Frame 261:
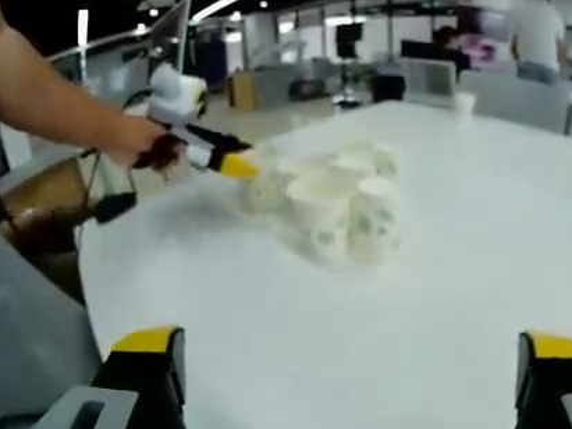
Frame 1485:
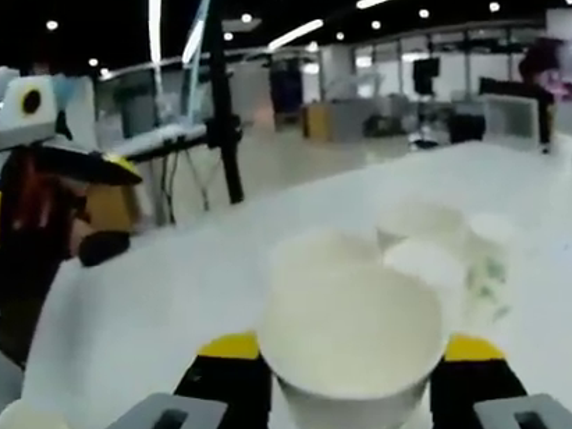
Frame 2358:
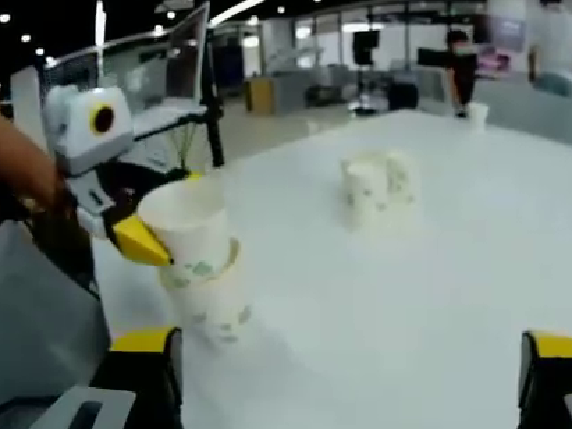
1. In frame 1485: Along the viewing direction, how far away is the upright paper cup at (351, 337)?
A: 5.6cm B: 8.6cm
B: 8.6cm
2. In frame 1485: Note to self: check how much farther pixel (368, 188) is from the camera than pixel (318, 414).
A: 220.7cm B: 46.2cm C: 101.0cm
B: 46.2cm
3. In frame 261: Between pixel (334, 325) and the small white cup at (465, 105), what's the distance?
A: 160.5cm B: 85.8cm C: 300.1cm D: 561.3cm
B: 85.8cm
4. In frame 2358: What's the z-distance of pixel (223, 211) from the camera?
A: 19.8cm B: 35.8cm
A: 19.8cm
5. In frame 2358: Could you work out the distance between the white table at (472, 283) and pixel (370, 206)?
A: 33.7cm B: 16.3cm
B: 16.3cm
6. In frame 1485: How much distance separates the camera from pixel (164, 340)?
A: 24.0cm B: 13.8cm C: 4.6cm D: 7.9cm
A: 24.0cm
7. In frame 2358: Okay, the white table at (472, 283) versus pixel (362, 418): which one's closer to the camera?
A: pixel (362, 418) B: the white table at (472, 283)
A: pixel (362, 418)
